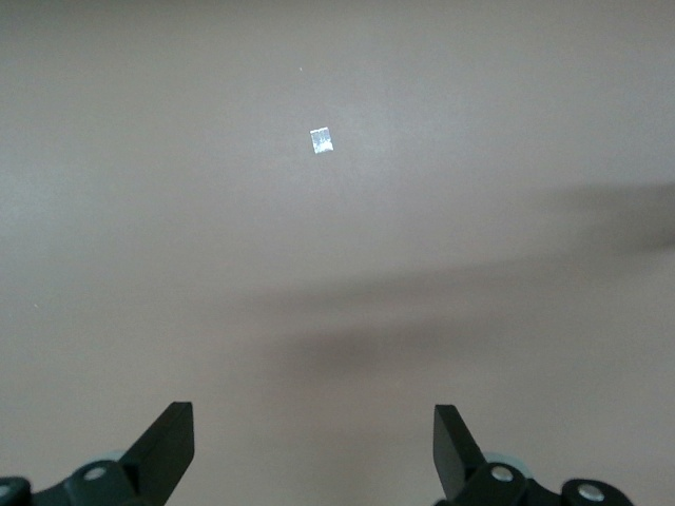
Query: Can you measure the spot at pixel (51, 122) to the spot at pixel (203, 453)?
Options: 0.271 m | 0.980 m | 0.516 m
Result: 0.516 m
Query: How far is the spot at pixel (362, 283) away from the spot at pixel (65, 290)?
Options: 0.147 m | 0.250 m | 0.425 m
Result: 0.425 m
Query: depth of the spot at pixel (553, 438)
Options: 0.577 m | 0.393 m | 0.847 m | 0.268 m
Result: 0.577 m
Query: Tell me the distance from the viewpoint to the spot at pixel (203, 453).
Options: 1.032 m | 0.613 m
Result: 0.613 m
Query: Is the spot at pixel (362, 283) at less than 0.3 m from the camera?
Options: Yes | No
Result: No
